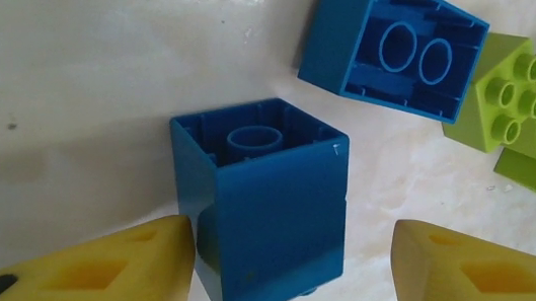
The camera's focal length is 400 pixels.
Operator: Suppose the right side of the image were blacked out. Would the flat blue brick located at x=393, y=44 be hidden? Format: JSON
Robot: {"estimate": "yes"}
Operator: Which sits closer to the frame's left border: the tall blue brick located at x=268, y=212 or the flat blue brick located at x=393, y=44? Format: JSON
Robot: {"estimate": "the tall blue brick"}
